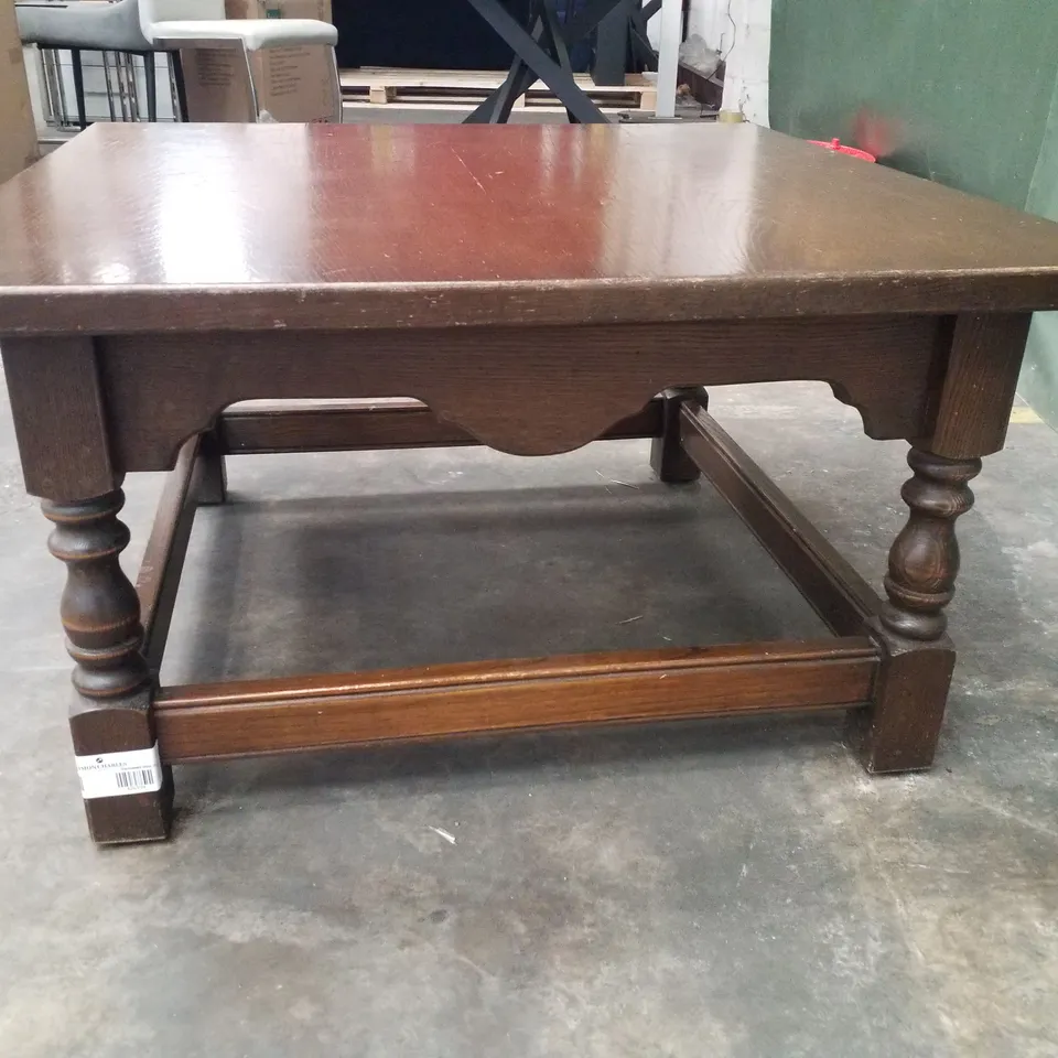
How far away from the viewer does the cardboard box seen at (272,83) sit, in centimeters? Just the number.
394.4

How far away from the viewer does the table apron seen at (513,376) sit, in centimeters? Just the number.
129.4

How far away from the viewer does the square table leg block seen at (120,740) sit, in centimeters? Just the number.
135.7

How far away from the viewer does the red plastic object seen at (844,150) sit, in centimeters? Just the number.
277.2

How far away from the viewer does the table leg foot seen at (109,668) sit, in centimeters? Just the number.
134.8

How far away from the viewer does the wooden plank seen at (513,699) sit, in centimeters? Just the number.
141.0

